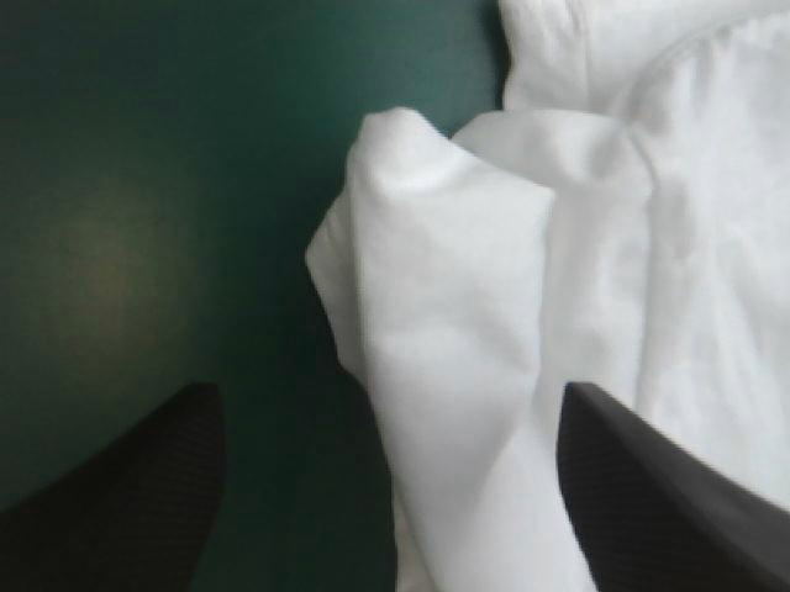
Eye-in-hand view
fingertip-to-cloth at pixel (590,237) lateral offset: 51 mm to the right.
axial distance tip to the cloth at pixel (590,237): 50 mm.
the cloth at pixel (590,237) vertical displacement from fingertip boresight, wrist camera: 23 mm up.
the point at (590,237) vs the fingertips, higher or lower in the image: Higher.
